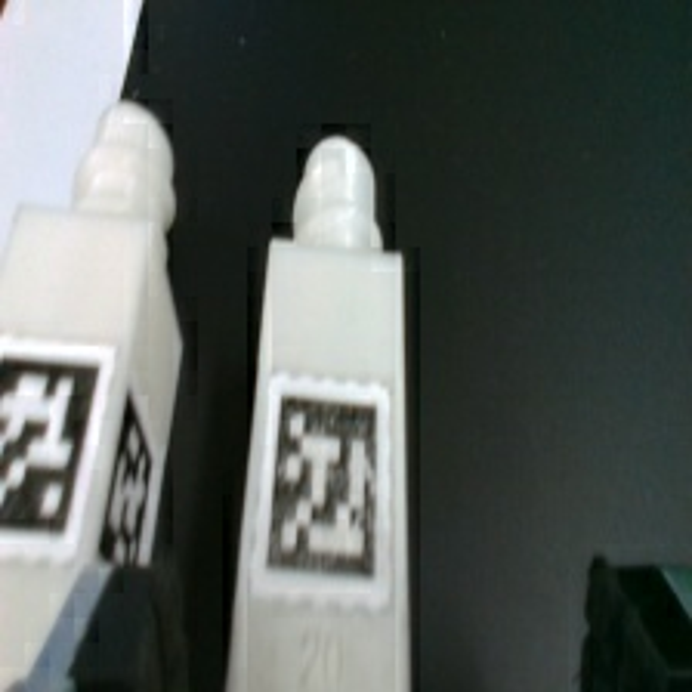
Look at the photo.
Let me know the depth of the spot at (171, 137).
6 in
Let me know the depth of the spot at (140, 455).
4 in
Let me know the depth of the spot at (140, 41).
7 in
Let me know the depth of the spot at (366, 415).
4 in
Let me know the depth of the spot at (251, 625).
3 in
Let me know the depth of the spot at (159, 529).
5 in
